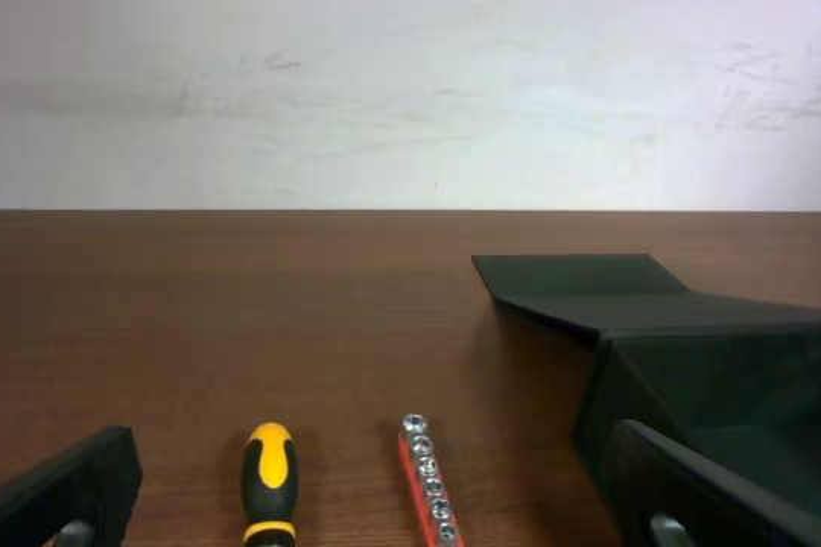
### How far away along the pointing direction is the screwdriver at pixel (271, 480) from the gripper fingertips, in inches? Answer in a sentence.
Depth-wise, along the approach, the screwdriver at pixel (271, 480) lies in front of the fingers by 4.2 in.

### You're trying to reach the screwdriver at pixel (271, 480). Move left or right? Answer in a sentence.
To reach the screwdriver at pixel (271, 480), the hand has to go left.

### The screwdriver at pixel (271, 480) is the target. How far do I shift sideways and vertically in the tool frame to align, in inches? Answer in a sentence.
To center the screwdriver at pixel (271, 480) on the tool axis, the gripper moves 2.0 in left and 5.1 in down.

